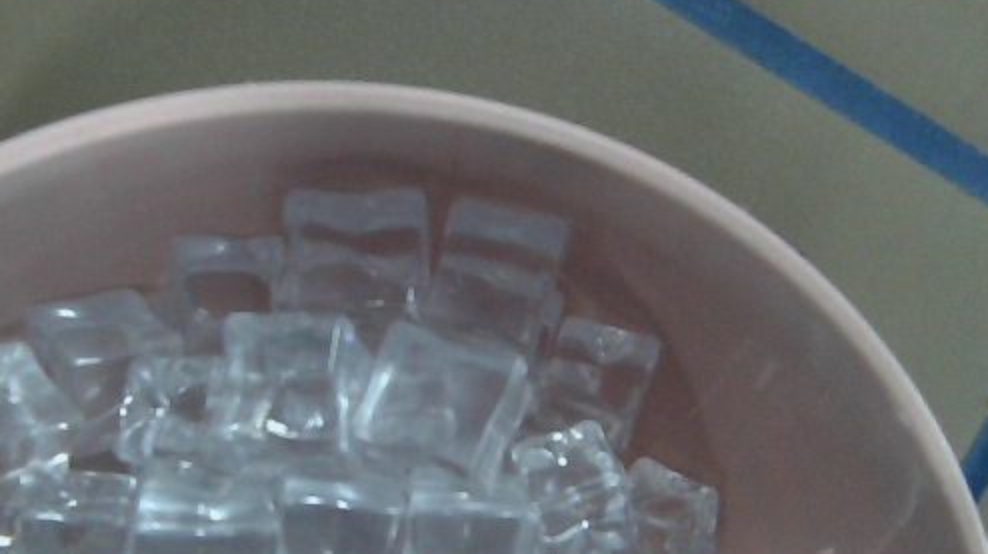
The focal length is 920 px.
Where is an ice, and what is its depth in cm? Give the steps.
Location: (447, 399)
Opposite edges: (427, 461), (460, 341)
Size in the image = √((460 - 427)² + (461 - 341)²) = 124 px
Physical size ≈ 2.1 cm
Depth = focal length × physical size / size in the image = 920 × 2.1 / 124 = 15.6 cm
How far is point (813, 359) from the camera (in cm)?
13.7
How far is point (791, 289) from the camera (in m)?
0.128
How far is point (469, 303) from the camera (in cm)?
15.7
